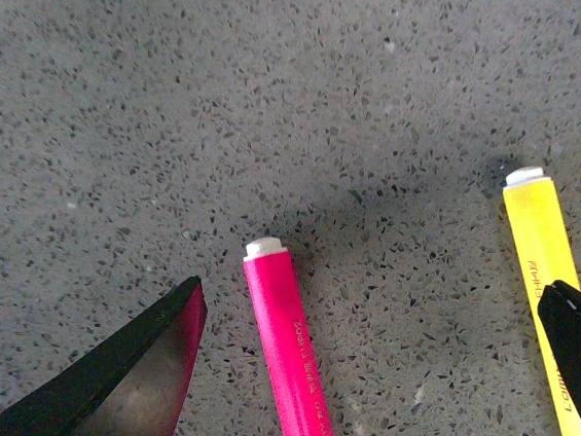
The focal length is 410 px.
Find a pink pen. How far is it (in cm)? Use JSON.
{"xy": [268, 263], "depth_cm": 12.9}
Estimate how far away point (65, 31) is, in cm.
16.0
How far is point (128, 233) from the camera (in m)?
0.148
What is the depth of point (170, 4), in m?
0.157
